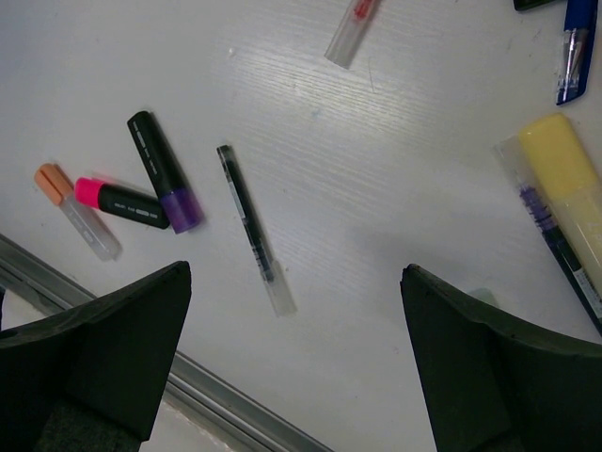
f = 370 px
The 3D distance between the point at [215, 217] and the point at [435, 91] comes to 19.1 cm.
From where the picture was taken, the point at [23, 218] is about 42.1 cm away.
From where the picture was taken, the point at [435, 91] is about 22.0 cm away.
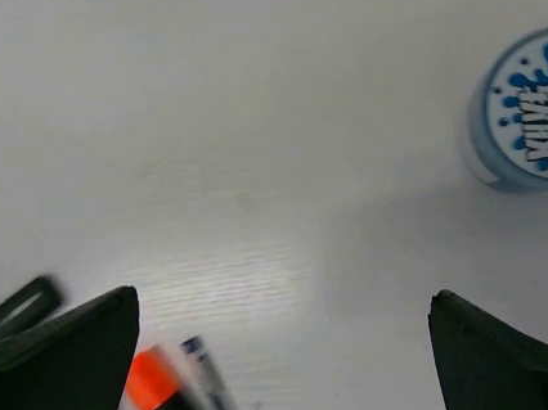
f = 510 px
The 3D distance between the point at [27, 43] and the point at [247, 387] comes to 25.5 cm.
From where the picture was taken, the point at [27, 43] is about 33.2 cm away.
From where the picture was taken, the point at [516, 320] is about 25.7 cm away.
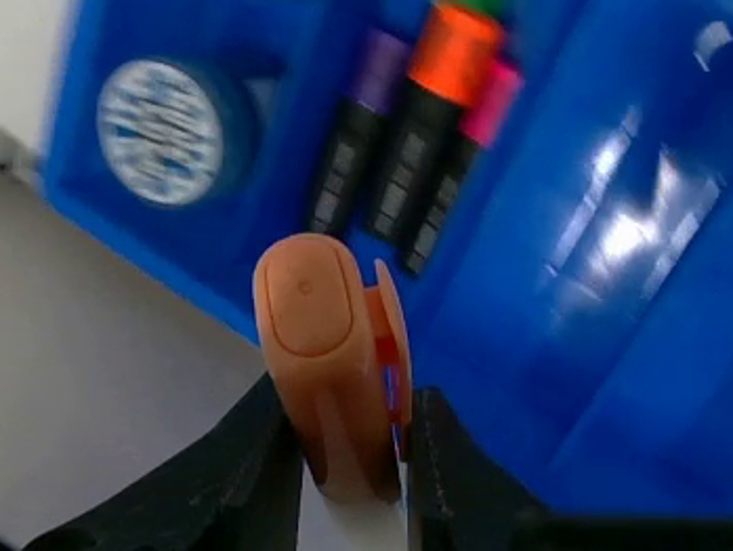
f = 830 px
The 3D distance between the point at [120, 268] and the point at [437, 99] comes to 26.0 cm.
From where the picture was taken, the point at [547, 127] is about 34.9 cm away.
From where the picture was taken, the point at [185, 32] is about 37.1 cm away.
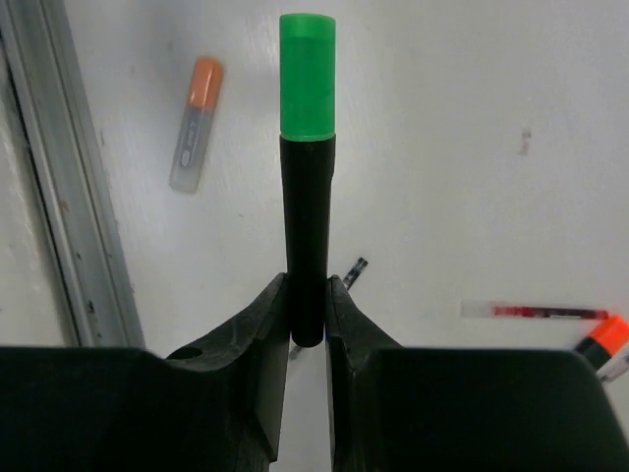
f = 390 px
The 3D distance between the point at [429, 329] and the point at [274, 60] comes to 28.5 cm.
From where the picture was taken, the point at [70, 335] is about 33.9 cm away.
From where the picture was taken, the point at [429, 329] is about 35.8 cm away.
